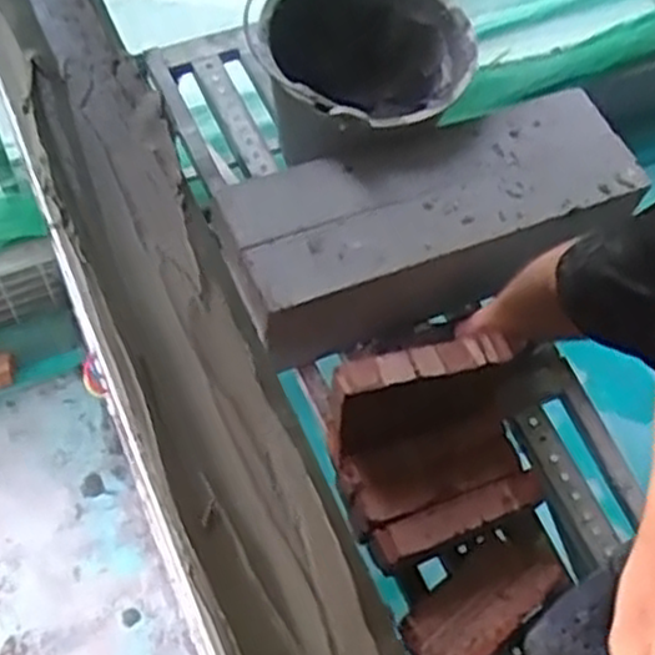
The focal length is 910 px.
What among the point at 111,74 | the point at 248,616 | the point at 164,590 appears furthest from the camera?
the point at 164,590

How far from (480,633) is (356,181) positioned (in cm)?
59.8

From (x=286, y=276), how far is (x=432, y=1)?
0.53 m

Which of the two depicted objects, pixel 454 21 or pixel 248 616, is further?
pixel 454 21

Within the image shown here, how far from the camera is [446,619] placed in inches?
43.90

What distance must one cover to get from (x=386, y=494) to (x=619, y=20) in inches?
77.37

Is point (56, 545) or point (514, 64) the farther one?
point (514, 64)

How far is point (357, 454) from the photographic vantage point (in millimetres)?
1130

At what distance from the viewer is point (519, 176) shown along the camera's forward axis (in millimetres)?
1274

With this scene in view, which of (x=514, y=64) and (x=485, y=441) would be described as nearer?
(x=485, y=441)

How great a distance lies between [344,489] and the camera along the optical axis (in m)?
1.15

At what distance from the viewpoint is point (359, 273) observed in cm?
117.4

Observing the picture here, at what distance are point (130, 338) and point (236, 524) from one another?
0.433 feet

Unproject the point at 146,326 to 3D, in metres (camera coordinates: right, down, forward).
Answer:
(-0.115, -0.001, 0.582)

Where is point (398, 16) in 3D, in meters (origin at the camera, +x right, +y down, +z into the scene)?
(0.109, -0.478, 1.397)

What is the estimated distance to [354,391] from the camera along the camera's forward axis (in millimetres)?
1092

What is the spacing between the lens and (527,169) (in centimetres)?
128.3

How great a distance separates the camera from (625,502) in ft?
4.16

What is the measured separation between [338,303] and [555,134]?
0.44 meters

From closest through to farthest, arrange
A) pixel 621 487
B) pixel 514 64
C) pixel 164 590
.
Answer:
1. pixel 621 487
2. pixel 164 590
3. pixel 514 64

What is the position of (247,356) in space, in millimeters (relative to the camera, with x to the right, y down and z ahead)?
(-51, 18, 583)

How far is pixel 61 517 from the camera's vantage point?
6.694 feet

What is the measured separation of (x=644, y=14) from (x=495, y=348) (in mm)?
1906
